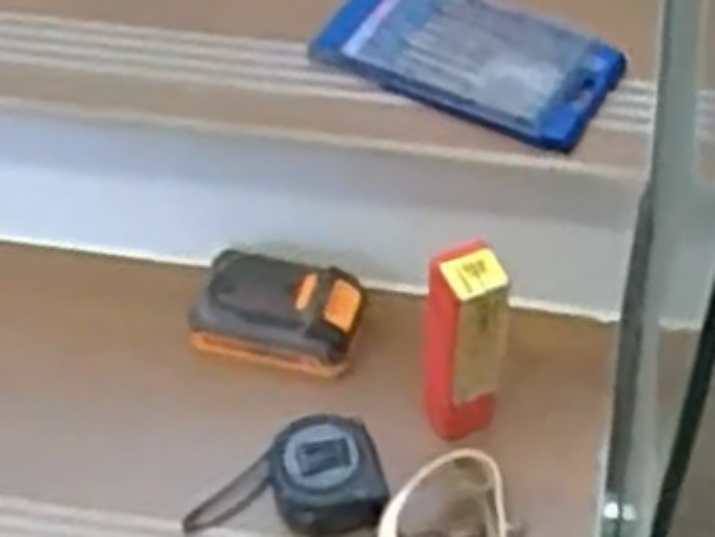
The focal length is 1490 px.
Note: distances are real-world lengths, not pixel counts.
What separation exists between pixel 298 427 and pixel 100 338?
18.4 centimetres

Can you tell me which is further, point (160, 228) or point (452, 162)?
point (160, 228)

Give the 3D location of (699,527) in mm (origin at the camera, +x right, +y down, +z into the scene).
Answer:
(276, 209, 1185)

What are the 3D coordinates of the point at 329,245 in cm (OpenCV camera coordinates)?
(-1.9, -1.7, 107.4)

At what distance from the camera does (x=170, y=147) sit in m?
1.01

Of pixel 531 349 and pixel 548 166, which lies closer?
pixel 548 166

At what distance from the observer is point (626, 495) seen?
1045 millimetres

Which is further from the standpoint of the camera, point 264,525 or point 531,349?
point 531,349

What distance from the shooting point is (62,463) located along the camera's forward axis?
102.2cm

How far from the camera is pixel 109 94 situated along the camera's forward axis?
977 mm

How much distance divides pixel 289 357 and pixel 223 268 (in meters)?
0.10

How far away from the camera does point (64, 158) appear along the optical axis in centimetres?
103.7

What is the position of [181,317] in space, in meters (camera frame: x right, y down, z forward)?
(-0.126, 0.035, 1.076)

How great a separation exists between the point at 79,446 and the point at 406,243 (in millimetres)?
265

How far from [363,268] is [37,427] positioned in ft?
0.83

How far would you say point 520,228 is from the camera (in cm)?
100.6

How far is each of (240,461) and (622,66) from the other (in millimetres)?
363

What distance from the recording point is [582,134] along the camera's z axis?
96.4 centimetres

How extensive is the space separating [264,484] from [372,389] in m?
0.10

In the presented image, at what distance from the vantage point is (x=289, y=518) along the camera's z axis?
0.97 metres

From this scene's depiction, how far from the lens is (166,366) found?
1056mm
